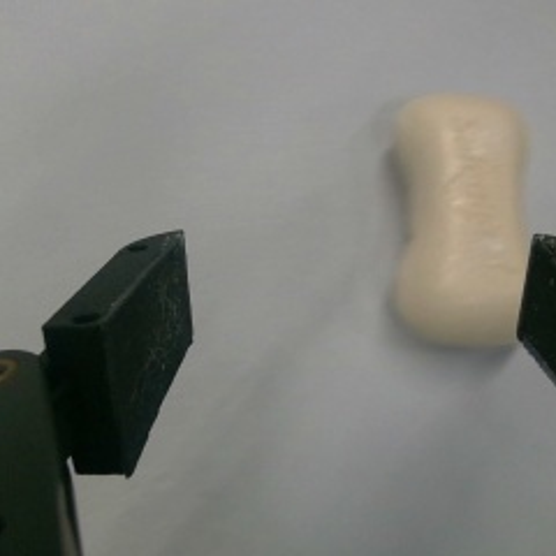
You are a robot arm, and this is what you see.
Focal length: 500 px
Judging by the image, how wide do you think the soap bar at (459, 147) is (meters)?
approximately 0.04m
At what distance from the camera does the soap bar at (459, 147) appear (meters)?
approximately 0.17m
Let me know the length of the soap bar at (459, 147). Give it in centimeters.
approximately 9cm
